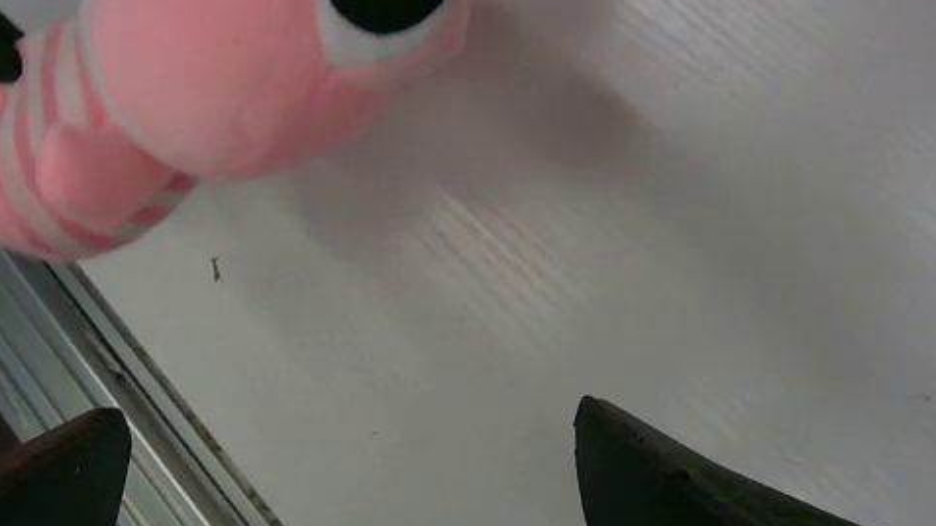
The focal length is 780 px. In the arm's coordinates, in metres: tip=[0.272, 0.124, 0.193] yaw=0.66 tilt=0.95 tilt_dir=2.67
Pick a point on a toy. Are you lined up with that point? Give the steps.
Toy: at (256, 20)
Spot straight below the gripper: (588, 349)
Error right in the image ≈ -0.033 m
Error up in the image ≈ 0.085 m
Image right, in the arm's axes = (cos(yaw), sin(yaw)) = (cos(0.66), sin(0.66)) = (0.790, 0.613)
Image up, in the arm's axes = (-sin(yaw), cos(yaw)) = (-0.613, 0.790)
Move = error right × image right + error up × image up = -0.033 × (0.790, 0.613) + 0.085 × (-0.613, 0.790) = (-0.078, 0.047) m
Target = tip + move = (0.272, 0.124) + (-0.078, 0.047) = (0.194, 0.171) m
Length of the move = √((-0.078)² + 0.047²) = 0.091 m
Lined up (within 0.02 m)? 0.091 ≥ 0.02, so no
